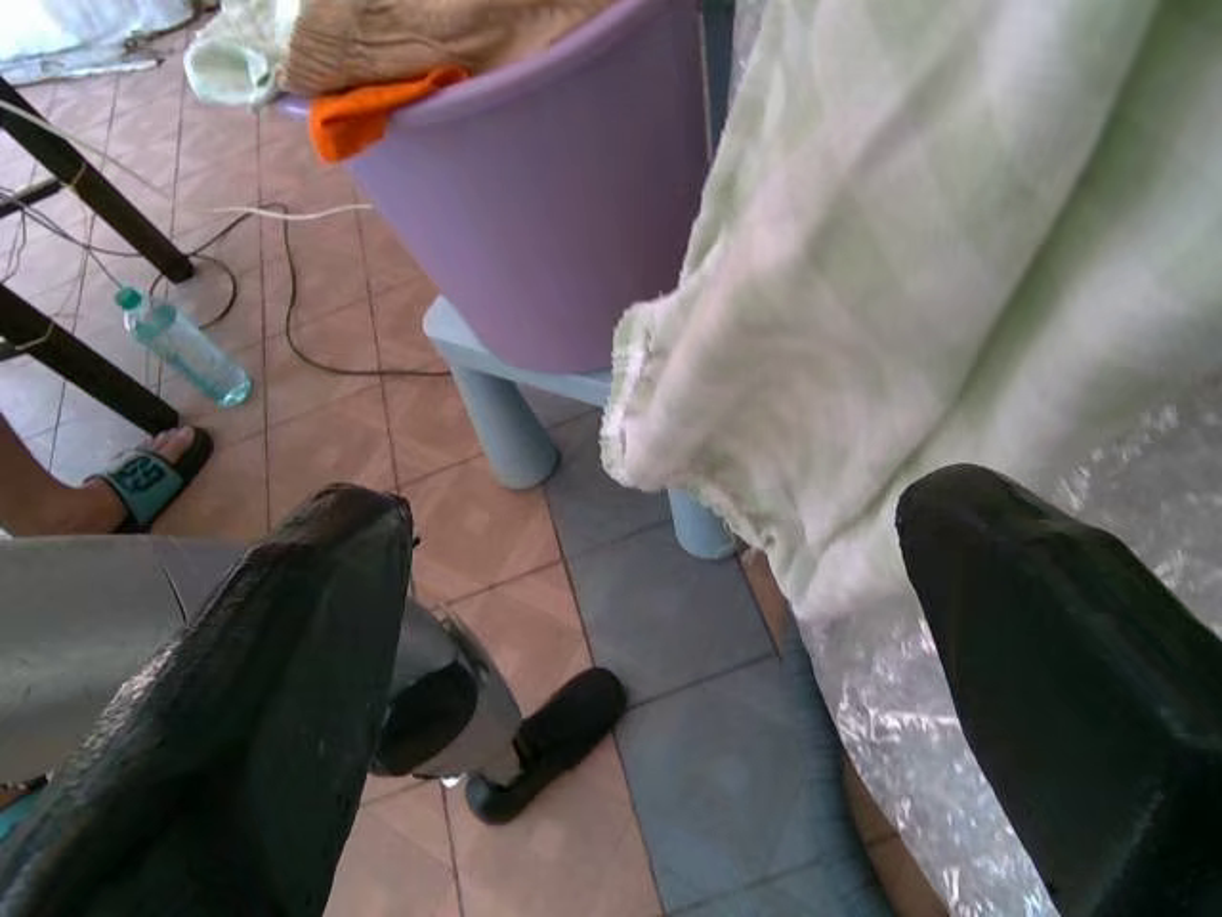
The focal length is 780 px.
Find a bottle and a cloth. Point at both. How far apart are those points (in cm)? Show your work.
Bottle: at (155, 323), depth: about 107.3 cm
Cloth: at (350, 119), depth: about 41.4 cm
Gap across the image: about 49.5 cm
Depth gap = 107.3 - 41.4 = 65.9 cm
Straight-line distance = sqrt(gap across the image^2 + depth gap^2) = sqrt(49.5^2 + 65.9^2) = 82.4 cm
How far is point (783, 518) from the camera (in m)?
0.21
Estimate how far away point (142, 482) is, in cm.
110.1
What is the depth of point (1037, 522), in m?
0.08
